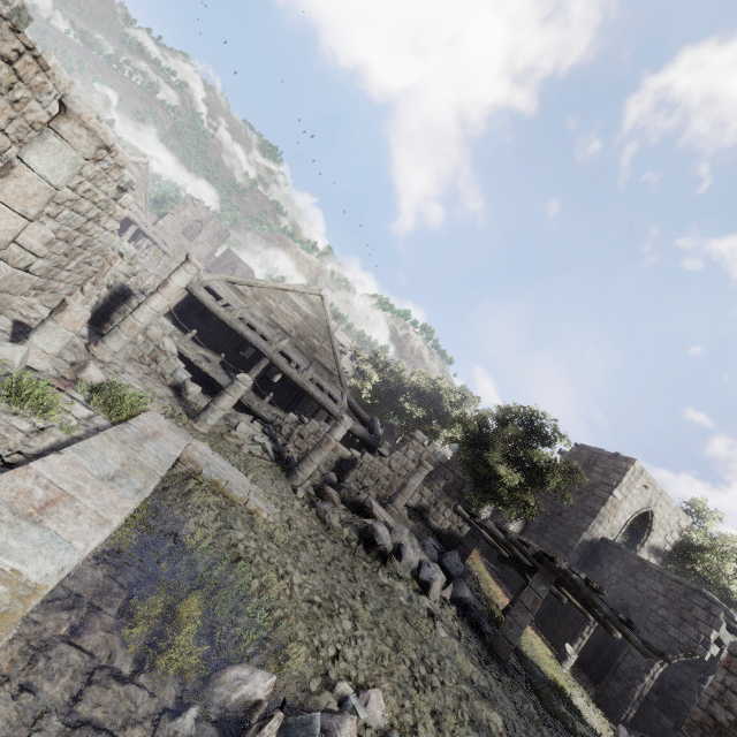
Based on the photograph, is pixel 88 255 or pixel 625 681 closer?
pixel 88 255

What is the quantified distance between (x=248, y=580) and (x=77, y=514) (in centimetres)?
336

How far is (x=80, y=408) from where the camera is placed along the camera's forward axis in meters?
7.35

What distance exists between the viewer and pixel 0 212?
429cm

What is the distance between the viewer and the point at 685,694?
53.1 ft

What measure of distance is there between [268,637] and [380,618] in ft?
10.8

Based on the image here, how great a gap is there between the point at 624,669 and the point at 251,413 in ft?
65.2

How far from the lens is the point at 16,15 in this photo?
17.8ft

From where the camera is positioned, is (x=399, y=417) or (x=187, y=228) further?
(x=187, y=228)

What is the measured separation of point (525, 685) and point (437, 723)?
20.3 feet

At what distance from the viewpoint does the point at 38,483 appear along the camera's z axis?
4.22m

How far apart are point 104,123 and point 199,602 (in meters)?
10.4

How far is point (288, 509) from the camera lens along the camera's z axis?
33.0ft

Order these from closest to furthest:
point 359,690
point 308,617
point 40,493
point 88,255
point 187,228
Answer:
point 40,493 < point 359,690 < point 308,617 < point 88,255 < point 187,228

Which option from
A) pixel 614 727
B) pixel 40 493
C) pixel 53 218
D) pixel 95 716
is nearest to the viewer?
pixel 95 716

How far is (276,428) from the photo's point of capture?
47.7ft

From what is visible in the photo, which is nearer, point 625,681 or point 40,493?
point 40,493

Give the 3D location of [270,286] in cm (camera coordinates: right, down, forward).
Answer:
(-502, -420, 1880)

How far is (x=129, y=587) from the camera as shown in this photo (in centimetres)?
481

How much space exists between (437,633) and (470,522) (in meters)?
6.20

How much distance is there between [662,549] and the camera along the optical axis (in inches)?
844

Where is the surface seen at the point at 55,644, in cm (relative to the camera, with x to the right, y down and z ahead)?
(-306, 270, 361)

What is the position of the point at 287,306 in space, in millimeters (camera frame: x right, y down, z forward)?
(-4207, -3192, 19094)
